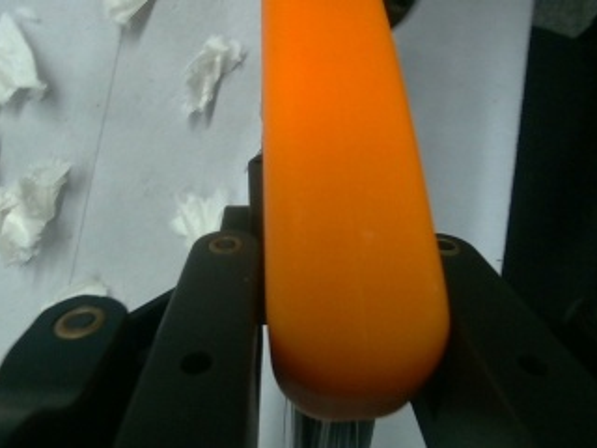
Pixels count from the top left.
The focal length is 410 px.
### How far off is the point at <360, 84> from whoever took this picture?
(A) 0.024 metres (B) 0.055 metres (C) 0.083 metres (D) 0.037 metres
(C)

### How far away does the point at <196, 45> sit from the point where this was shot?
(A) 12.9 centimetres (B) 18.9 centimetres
(B)

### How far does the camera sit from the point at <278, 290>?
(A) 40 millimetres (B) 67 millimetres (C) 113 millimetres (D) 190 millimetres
(B)

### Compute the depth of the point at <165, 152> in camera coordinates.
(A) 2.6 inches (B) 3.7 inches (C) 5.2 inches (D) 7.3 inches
(D)

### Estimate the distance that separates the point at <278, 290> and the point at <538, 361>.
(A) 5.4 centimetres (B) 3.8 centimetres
(B)

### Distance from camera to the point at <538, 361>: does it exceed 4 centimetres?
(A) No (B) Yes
(B)

